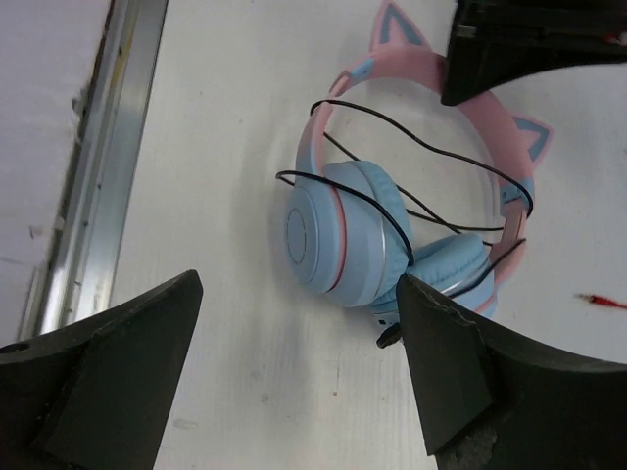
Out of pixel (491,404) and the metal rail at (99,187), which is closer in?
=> pixel (491,404)
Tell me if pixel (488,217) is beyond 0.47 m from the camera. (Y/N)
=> N
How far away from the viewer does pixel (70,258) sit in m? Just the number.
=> 0.245
